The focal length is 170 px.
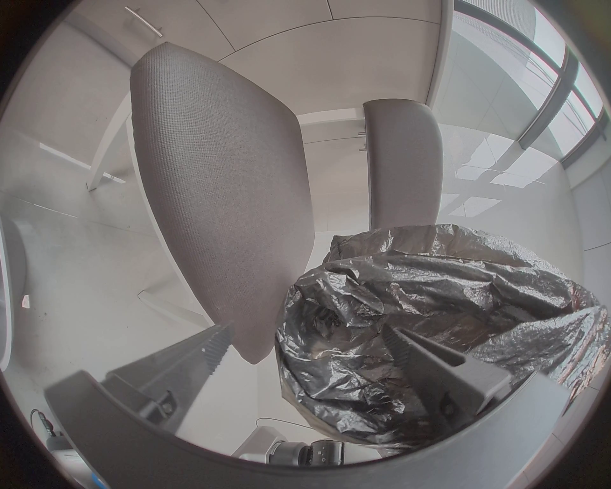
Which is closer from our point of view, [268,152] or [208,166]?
[208,166]

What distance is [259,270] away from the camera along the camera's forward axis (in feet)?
0.596

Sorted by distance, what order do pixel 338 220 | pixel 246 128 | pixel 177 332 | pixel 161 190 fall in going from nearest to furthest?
1. pixel 161 190
2. pixel 246 128
3. pixel 177 332
4. pixel 338 220

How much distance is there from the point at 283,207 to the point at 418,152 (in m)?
0.352

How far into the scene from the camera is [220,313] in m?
0.135

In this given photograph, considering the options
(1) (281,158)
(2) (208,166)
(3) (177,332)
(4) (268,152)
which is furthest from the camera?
(3) (177,332)

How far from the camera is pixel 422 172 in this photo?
13.12 inches

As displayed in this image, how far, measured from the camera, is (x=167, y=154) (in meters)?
0.079

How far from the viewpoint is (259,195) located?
182 mm

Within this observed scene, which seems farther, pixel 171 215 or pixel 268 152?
pixel 268 152

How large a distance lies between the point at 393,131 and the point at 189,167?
410 millimetres

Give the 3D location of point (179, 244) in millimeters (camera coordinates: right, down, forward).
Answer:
(-92, -1, 103)

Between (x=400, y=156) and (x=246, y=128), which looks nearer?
(x=246, y=128)

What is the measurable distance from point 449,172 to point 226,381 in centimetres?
169.8

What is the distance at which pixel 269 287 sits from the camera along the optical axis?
0.203m

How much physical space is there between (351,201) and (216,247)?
862 millimetres

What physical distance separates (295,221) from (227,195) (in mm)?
177

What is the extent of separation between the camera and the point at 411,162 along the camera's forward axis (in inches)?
12.96

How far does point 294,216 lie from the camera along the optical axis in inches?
11.51

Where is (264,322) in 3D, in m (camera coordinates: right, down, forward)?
(-0.051, 0.098, 0.195)

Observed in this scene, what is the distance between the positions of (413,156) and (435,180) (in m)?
0.087

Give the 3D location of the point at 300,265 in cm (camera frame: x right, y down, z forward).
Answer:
(-1.0, 4.0, 32.5)

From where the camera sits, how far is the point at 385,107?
0.922ft
